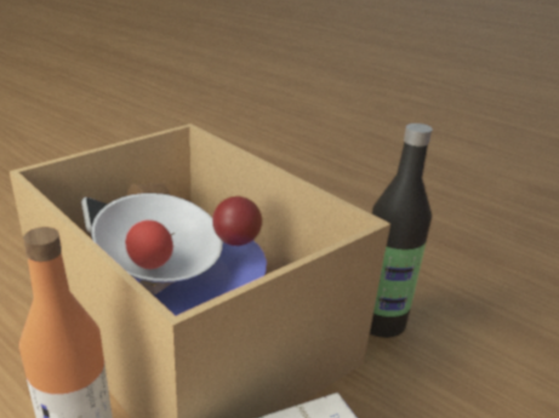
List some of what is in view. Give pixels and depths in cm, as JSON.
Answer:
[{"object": "ball", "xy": [237, 221], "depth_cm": 73.6}, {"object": "bottle", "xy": [66, 372], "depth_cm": 50.3}, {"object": "bowl", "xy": [177, 217], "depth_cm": 82.0}]

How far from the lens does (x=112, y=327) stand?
632 mm

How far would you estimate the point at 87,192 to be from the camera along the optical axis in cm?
84.6

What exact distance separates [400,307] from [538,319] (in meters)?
0.237

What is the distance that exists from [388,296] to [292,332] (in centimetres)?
21.4

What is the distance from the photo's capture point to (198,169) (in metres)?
0.949

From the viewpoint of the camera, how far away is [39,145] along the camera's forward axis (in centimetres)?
138.1

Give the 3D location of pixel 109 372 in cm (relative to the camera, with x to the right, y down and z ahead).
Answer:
(-20.9, 20.2, 68.9)

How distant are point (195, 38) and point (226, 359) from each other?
2016 millimetres

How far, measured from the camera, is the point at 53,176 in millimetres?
797

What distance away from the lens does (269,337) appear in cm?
61.8

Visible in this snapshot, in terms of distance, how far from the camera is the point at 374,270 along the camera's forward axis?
0.710 m

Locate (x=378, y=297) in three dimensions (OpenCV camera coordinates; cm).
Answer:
(13.6, 12.3, 81.7)

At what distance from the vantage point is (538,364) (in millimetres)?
823
